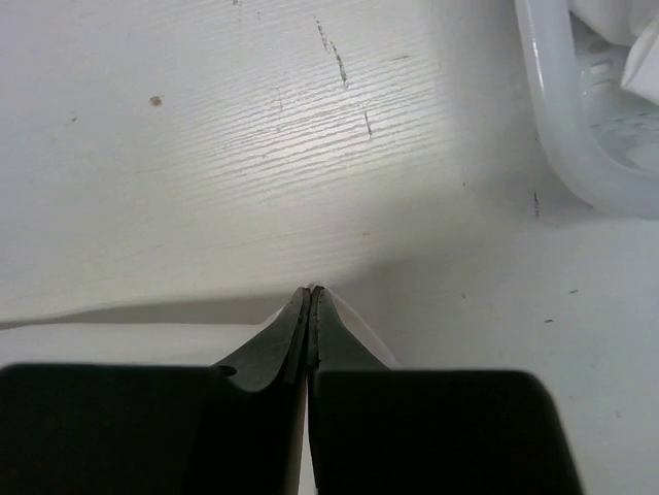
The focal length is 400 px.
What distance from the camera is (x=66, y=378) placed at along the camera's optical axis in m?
0.033

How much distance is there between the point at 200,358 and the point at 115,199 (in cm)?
11.6

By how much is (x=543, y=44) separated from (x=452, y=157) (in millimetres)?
107

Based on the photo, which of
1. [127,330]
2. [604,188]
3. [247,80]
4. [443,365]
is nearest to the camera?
[604,188]

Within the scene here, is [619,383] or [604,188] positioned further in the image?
[619,383]

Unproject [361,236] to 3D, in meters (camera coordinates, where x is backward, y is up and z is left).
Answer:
(-0.240, 0.010, -0.019)

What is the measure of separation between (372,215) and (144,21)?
17.2 cm

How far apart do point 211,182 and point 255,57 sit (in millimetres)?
76

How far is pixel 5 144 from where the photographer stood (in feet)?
0.838

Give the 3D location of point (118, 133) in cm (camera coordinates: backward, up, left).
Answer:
(-24.5, 7.4, 12.9)

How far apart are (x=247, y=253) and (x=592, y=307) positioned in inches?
8.14

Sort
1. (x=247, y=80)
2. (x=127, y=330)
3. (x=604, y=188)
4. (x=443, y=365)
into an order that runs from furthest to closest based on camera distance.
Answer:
(x=127, y=330) → (x=443, y=365) → (x=247, y=80) → (x=604, y=188)

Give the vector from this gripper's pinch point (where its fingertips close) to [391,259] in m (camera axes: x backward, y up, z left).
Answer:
(-0.091, 0.013, -0.043)

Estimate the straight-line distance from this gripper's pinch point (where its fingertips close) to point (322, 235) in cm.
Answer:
9.7

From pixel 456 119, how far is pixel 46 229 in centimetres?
26.7

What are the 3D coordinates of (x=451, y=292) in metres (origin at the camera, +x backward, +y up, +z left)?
(-0.240, -0.023, -0.072)

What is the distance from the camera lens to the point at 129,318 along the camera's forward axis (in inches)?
10.61

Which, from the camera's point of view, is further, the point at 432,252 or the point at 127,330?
the point at 127,330

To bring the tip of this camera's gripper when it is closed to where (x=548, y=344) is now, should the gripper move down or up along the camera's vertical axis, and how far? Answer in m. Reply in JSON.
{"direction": "down", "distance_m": 0.038}

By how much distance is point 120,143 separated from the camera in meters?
0.246

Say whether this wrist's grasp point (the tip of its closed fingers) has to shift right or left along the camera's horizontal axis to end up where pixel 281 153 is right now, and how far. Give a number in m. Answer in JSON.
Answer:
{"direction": "left", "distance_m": 0.022}

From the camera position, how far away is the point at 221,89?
0.762 ft

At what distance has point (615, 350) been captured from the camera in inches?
9.25

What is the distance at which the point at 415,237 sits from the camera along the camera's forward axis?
236 millimetres

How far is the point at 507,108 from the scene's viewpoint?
0.216 meters

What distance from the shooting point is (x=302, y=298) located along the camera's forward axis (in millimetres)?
132
